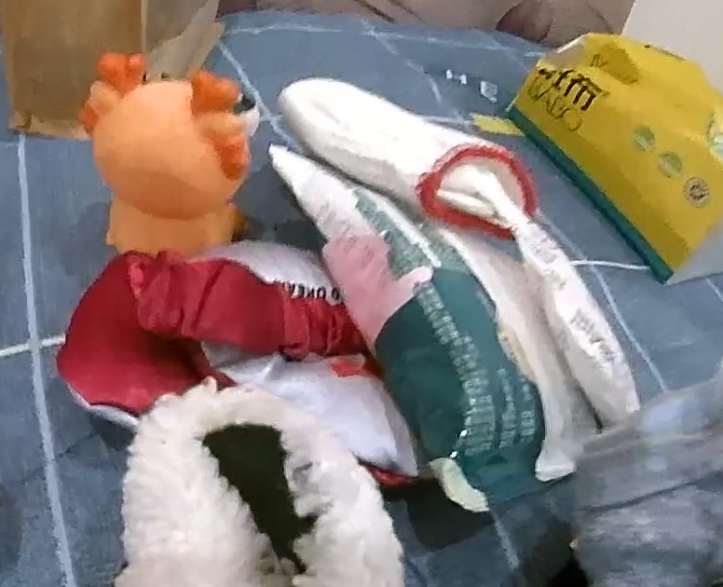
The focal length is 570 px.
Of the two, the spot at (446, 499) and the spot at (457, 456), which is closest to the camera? the spot at (457, 456)
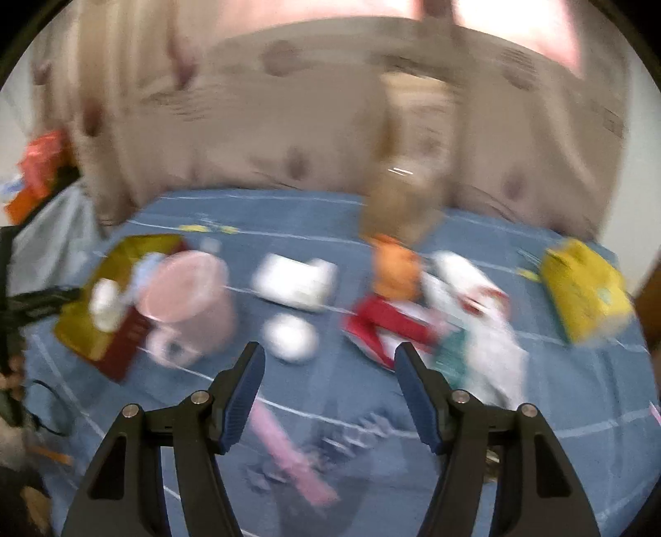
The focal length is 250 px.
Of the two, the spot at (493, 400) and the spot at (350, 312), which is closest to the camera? the spot at (493, 400)
